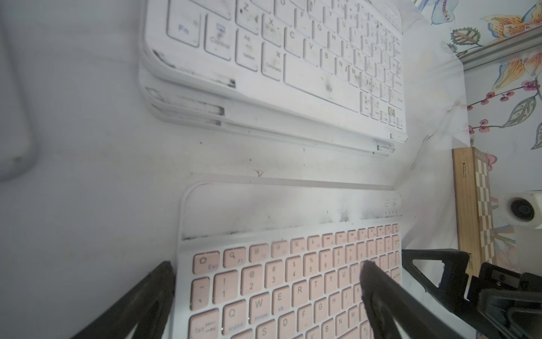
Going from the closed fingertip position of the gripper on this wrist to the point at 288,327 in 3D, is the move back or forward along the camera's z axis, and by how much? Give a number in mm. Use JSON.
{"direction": "forward", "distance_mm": 32}

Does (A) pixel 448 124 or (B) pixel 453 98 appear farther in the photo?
(B) pixel 453 98

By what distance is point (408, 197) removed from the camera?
10.09 inches

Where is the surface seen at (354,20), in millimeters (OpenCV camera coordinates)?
(76, -120, 167)

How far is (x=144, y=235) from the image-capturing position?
3.63 inches

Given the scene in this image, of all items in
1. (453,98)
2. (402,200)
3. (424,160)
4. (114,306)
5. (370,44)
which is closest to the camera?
(114,306)

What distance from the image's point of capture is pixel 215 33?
9.6 centimetres

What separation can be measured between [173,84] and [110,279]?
8.8cm

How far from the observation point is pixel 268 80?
113 mm

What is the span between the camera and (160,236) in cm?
9.6

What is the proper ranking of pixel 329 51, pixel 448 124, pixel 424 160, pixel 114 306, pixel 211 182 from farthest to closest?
pixel 448 124 → pixel 424 160 → pixel 329 51 → pixel 211 182 → pixel 114 306

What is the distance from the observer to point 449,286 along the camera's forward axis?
0.707 ft

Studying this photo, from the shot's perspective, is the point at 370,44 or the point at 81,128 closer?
the point at 81,128

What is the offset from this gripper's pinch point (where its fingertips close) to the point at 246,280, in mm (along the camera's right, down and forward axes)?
(-13, 13, 17)

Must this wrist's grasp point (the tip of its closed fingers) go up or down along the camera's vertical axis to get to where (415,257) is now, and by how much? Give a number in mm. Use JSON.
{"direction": "down", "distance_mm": 50}

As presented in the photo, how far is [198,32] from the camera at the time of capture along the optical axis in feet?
0.300

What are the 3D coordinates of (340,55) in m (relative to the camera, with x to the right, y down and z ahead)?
(0.058, -0.084, 0.155)

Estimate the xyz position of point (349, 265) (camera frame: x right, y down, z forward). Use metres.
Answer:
(0.071, 0.082, 0.167)

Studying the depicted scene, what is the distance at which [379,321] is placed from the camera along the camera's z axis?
8.1 cm

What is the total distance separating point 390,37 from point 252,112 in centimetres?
19.1

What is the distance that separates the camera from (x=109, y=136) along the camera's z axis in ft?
0.287

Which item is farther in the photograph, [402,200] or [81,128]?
[402,200]

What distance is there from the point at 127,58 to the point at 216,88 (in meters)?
0.044

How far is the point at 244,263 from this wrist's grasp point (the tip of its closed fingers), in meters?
0.023

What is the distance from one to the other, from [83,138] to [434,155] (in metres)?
0.434

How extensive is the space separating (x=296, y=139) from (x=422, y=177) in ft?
0.845
